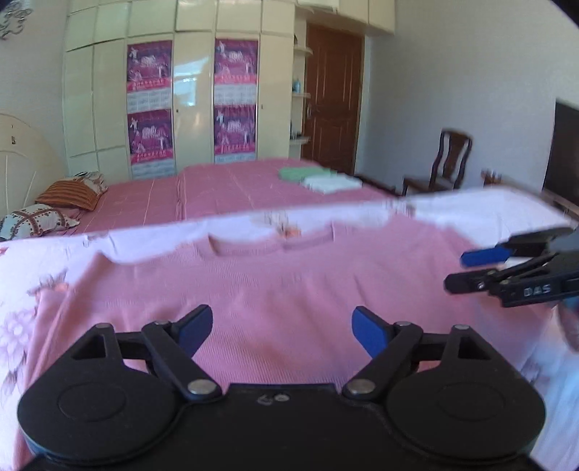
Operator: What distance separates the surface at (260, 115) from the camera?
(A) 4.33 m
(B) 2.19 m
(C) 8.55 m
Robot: B
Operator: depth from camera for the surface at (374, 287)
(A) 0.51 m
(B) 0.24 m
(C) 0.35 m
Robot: B
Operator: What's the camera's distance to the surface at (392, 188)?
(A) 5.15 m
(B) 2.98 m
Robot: B
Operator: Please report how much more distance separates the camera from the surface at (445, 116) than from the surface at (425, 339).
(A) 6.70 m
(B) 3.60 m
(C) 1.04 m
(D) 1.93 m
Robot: D
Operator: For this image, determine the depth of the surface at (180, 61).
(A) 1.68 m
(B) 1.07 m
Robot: A
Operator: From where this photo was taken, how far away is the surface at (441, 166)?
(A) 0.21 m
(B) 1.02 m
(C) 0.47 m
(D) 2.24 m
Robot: D
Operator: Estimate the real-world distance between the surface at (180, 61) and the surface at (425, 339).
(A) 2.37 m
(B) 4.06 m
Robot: A
